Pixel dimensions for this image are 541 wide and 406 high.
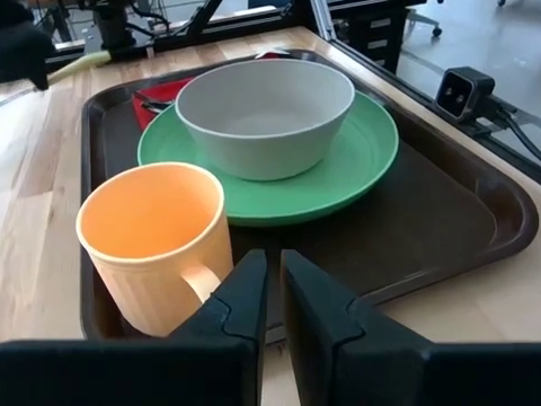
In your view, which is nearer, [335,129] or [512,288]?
[512,288]

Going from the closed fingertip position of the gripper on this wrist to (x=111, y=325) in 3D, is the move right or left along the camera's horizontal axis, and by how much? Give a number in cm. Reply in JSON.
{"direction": "left", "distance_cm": 11.2}

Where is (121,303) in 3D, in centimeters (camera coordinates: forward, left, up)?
(21.2, 9.0, -6.1)

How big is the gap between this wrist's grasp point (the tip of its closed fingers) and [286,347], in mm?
149

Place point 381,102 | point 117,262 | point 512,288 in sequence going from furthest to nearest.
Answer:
point 381,102 > point 512,288 > point 117,262

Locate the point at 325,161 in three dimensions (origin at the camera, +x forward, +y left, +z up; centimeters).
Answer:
(37.5, -5.4, 4.2)

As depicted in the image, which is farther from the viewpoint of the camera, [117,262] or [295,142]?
[295,142]

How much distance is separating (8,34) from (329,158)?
35.3 cm

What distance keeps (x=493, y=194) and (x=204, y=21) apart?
0.588m

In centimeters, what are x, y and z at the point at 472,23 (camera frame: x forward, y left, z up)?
(314.4, -167.1, 149.2)

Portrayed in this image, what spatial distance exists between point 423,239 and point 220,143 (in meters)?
0.183

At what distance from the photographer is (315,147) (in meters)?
0.332

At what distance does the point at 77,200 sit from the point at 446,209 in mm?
357

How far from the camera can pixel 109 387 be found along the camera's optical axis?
3.5cm

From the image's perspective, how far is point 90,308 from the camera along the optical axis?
242 millimetres

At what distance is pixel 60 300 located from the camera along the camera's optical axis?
0.273 meters

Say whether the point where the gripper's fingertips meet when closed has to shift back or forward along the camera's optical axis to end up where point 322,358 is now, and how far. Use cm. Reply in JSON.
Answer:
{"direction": "back", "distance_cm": 3.8}

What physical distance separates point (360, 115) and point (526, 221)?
0.188 meters

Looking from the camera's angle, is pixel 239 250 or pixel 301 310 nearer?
pixel 301 310

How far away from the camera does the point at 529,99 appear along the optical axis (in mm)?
2121

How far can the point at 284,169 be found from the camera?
0.339 metres

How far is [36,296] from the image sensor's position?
0.277m

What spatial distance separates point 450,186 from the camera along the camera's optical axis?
35.0 centimetres

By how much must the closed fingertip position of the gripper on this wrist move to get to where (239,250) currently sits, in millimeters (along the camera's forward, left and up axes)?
(193, 28, -20)

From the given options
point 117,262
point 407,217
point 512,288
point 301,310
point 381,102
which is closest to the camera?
point 301,310

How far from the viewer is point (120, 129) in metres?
0.460

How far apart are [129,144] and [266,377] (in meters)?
0.321
